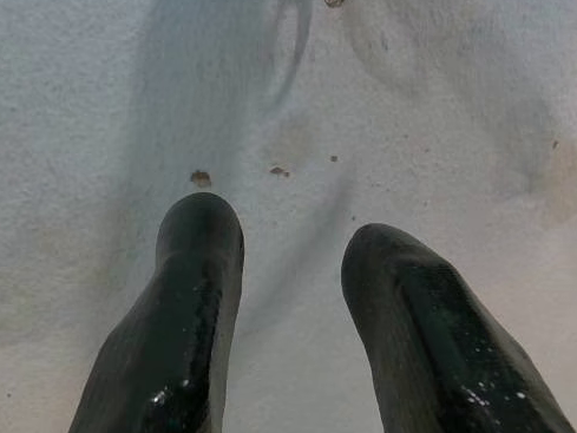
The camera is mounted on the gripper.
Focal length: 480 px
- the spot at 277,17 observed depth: 186 mm
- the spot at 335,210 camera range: 233 mm
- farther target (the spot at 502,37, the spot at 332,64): the spot at 502,37
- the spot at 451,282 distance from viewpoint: 74 mm
